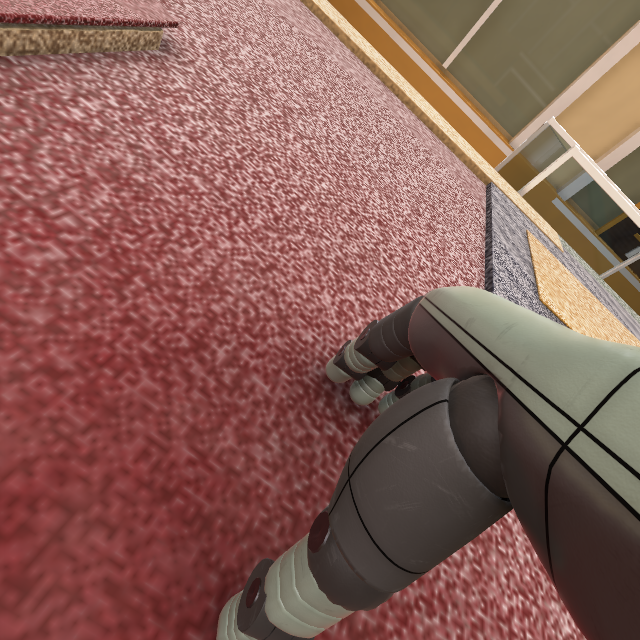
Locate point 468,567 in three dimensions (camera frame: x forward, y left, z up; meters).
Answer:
(0.242, -0.095, -0.159)

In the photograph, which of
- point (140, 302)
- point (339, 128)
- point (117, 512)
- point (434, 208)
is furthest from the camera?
point (434, 208)

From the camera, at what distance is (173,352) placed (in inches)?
8.01

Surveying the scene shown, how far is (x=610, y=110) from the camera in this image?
2121 mm

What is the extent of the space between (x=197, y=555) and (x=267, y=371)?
102 mm

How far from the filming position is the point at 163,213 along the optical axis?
253 millimetres

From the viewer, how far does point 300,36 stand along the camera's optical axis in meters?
0.657

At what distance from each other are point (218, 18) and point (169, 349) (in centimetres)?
49.9

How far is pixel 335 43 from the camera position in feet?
2.539

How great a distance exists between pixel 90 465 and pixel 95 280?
9.6cm

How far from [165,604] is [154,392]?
8.8 cm

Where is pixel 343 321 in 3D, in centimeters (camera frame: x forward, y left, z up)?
(30.2, -1.9, -0.1)

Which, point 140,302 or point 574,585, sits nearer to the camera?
point 574,585

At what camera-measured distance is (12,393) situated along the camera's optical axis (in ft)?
0.503

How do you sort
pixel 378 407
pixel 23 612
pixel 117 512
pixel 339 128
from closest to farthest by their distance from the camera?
pixel 23 612 → pixel 117 512 → pixel 378 407 → pixel 339 128

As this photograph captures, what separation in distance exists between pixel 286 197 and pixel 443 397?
0.300m

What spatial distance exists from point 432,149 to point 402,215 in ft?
1.215

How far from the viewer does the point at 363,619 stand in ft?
0.610

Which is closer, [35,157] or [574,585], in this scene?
[574,585]

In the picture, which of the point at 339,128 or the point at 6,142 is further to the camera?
the point at 339,128

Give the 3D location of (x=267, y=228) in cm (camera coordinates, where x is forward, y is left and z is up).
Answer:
(31.0, 4.3, 7.5)

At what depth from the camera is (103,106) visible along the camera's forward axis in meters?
0.275

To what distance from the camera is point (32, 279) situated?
18.2cm
